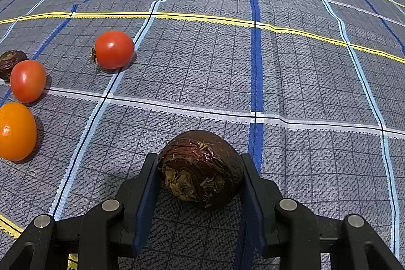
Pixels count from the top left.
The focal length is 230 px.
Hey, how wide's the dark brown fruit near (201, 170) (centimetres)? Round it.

4 cm

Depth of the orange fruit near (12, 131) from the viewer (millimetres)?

108 mm

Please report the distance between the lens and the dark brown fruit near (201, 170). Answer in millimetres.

91 mm

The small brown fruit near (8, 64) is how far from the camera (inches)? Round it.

6 in

